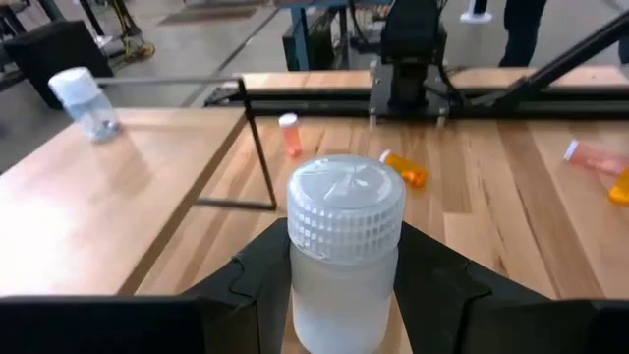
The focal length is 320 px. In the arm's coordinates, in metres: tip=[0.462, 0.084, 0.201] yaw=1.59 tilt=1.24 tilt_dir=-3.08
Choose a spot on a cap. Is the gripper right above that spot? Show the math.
Cap: pixel (346, 193)
Where the gripper would land: (346, 235)
Gap right in the picture ≈ 0.001 m
Gap up in the picture ≈ -0.010 m (as if seen from straight overhead; perspective puts the point's pixel above the landing spot)
Picture right, in the arm's axes = (cos(yaw), sin(yaw)) = (cos(1.59), sin(1.59)) = (-0.019, 1.000)
Picture up, in the arm's axes = (-sin(yaw), cos(yaw)) = (-1.000, -0.019)
Move = gap right × picture right + gap up × picture up = 0.001 × (-0.019, 1.000) + (-0.010) × (-1.000, -0.019) = (0.010, 0.001) m
Target = tip + move = (0.462, 0.084) + (0.010, 0.001) = (0.472, 0.085) m
Length of the move = √(0.010² + 0.001²) = 0.010 m
Lined up (within 0.02 m)? 0.010 < 0.02, so yes
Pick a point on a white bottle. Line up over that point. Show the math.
White bottle: pixel (73, 85)
Where the gripper would land: (346, 235)
Gap right in the picture ≈ -0.230 m
Gap up in the picture ≈ 0.200 m
Picture right, in the arm's axes = (cos(yaw), sin(yaw)) = (cos(1.59), sin(1.59)) = (-0.019, 1.000)
Picture up, in the arm's axes = (-sin(yaw), cos(yaw)) = (-1.000, -0.019)
Move = gap right × picture right + gap up × picture up = -0.230 × (-0.019, 1.000) + 0.200 × (-1.000, -0.019) = (-0.196, -0.234) m
Target = tip + move = (0.462, 0.084) + (-0.196, -0.234) = (0.266, -0.150) m
Length of the move = √((-0.196)² + (-0.234)²) = 0.305 m
Already lined up (within 0.02 m)? 0.305 ≥ 0.02, so no
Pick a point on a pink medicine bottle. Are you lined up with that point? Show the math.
Pink medicine bottle: pixel (289, 124)
Where the gripper would land: (346, 235)
Gap right in the picture ≈ -0.069 m
Gap up in the picture ≈ 0.341 m
Picture right, in the arm's axes = (cos(yaw), sin(yaw)) = (cos(1.59), sin(1.59)) = (-0.019, 1.000)
Picture up, in the arm's axes = (-sin(yaw), cos(yaw)) = (-1.000, -0.019)
Move = gap right × picture right + gap up × picture up = -0.069 × (-0.019, 1.000) + 0.341 × (-1.000, -0.019) = (-0.340, -0.075) m
Target = tip + move = (0.462, 0.084) + (-0.340, -0.075) = (0.122, 0.009) m
Length of the move = √((-0.340)² + (-0.075)²) = 0.348 m
Lined up (within 0.02 m)? 0.348 ≥ 0.02, so no
